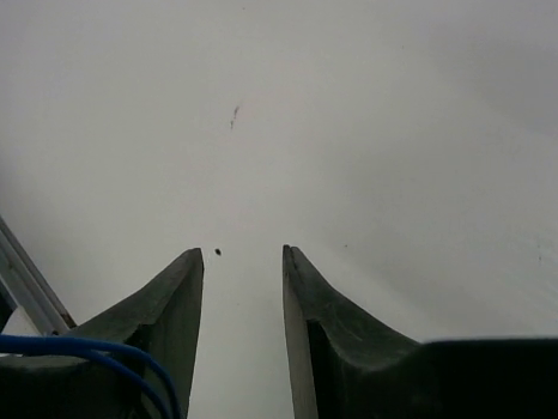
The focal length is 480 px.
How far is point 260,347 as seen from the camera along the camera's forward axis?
24.8 cm

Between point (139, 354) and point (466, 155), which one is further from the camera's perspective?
point (466, 155)

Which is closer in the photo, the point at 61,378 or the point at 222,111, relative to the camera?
the point at 61,378

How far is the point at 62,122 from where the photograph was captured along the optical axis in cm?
37.0

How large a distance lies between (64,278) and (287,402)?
0.672 feet

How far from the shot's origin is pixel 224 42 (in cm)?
28.3

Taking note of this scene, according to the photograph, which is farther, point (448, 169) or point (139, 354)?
point (448, 169)

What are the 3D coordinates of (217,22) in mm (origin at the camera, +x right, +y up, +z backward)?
(-38, 116, -287)

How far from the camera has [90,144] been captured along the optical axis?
347mm

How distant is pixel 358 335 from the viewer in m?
0.08

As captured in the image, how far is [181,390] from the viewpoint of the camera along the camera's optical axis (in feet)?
0.36

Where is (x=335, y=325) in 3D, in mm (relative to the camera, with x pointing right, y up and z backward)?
(10, -21, -87)

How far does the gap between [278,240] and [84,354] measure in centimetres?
18.1

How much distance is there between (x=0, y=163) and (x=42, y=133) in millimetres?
69

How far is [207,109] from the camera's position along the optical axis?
285 mm

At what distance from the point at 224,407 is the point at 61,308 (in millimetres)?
163

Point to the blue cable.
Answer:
(53, 344)

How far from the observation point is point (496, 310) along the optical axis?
0.624ft
